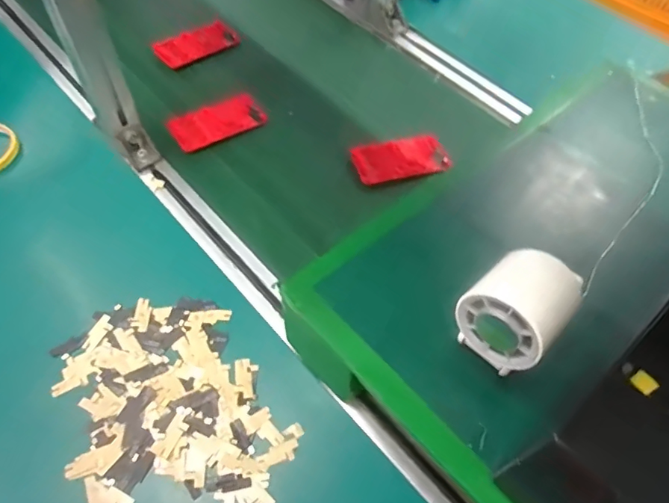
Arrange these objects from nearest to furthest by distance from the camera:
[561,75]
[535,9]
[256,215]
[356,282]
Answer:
1. [356,282]
2. [256,215]
3. [561,75]
4. [535,9]

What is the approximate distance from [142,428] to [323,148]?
437 millimetres

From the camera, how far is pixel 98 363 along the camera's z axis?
1.567 ft

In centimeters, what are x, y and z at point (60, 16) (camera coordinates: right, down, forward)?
(-25.9, -22.0, 48.7)

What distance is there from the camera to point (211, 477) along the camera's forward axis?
0.422 meters

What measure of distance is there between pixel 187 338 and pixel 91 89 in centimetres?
29.8

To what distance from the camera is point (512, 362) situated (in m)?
0.328

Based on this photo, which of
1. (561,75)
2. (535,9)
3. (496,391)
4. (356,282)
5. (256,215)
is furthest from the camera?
(535,9)

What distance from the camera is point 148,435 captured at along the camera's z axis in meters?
0.438

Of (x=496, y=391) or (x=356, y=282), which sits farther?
(x=356, y=282)

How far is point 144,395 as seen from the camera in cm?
45.3

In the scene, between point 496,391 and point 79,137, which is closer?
point 496,391

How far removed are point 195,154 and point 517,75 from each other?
1.640ft

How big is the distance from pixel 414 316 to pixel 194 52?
0.549 metres

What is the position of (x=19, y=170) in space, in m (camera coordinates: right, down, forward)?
(-0.449, -0.113, 0.714)

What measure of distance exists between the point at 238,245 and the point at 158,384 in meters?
0.183

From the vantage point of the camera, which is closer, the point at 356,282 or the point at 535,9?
the point at 356,282

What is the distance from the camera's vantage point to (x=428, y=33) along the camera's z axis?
81.2cm

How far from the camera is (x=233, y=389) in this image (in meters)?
0.466

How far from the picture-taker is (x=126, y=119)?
0.604 m

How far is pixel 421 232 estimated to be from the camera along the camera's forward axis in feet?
1.495

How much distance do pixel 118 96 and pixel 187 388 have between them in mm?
348

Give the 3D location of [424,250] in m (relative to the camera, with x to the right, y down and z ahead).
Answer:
(0.080, 0.001, 0.443)
